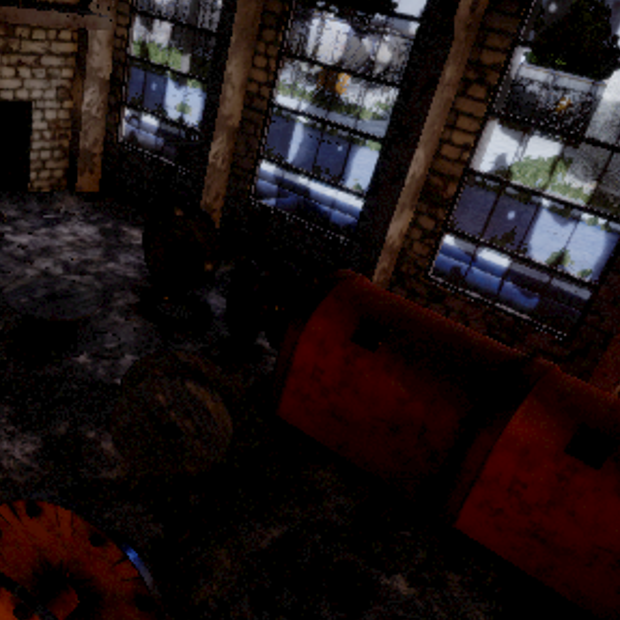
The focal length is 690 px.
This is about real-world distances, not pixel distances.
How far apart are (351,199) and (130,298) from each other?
13818 mm

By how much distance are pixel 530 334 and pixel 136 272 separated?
7726 mm

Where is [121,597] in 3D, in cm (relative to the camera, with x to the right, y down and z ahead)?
(-154, 235, 521)

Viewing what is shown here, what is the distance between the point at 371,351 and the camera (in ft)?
31.6

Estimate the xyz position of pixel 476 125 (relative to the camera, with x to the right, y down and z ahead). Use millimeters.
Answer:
(2681, -3020, 12973)

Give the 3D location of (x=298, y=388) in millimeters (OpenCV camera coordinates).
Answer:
(-238, 1206, 10240)

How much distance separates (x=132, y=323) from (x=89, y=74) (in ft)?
25.9

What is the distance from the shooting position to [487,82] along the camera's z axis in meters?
12.8

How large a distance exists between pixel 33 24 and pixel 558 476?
1436cm

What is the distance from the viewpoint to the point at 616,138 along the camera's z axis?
34275 millimetres

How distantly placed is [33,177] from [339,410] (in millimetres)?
11454

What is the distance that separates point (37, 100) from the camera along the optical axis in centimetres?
1647

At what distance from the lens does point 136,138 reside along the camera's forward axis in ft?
71.8

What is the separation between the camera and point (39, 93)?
54.0ft

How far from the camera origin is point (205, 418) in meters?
8.47

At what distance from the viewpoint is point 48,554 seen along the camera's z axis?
17.6 ft

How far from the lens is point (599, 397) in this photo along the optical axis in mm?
8996

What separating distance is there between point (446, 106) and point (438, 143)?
0.65m

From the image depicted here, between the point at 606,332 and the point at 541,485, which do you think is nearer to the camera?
the point at 541,485
